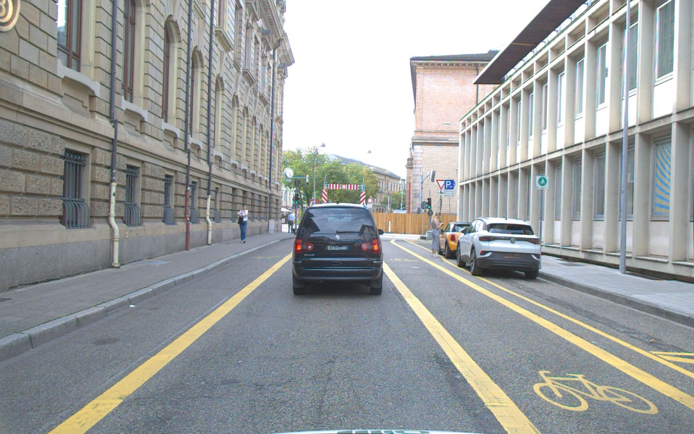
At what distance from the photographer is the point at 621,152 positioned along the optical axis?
18939 millimetres

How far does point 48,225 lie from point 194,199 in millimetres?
12528

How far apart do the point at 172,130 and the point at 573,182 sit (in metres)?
15.1

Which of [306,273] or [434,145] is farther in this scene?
[434,145]

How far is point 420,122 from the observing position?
211 feet

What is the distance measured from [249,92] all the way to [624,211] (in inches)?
930

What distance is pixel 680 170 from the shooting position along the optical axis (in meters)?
15.1

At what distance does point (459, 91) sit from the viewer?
210ft

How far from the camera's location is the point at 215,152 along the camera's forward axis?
88.1 ft

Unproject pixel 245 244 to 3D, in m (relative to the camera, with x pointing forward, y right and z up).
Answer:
(27.66, -5.07, -1.41)

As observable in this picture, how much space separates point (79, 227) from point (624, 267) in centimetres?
1476

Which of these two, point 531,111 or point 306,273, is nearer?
point 306,273

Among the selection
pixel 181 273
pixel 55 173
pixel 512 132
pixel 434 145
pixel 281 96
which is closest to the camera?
pixel 55 173

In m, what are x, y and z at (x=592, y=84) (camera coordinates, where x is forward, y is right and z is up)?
(20.97, 8.61, 4.40)

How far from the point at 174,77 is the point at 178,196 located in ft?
13.2

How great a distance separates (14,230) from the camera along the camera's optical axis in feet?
32.6

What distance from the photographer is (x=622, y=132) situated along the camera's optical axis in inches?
713

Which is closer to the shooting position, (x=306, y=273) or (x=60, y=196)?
(x=306, y=273)

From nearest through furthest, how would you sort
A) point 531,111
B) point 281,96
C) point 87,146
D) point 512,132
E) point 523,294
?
point 523,294 < point 87,146 < point 531,111 < point 512,132 < point 281,96

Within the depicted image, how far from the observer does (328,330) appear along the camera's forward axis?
25.4 feet

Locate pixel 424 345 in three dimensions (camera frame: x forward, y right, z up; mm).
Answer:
(6974, 861, -1509)

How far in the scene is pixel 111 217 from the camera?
14253 millimetres

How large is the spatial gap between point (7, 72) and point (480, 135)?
32.1 meters
